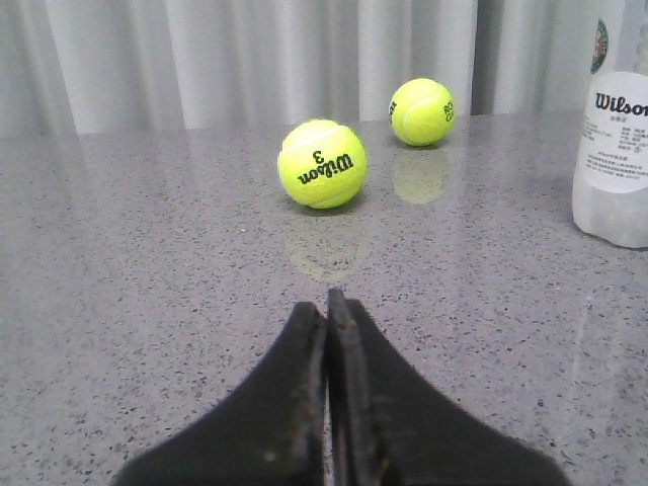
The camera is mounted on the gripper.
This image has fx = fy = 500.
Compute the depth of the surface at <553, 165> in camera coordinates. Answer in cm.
45.1 centimeters

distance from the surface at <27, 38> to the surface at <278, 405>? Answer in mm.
697 millimeters

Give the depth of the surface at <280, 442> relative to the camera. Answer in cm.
5.9 centimeters

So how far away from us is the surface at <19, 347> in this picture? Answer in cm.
24.9 centimeters

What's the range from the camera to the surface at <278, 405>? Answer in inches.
2.7 inches

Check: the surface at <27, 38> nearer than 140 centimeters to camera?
yep

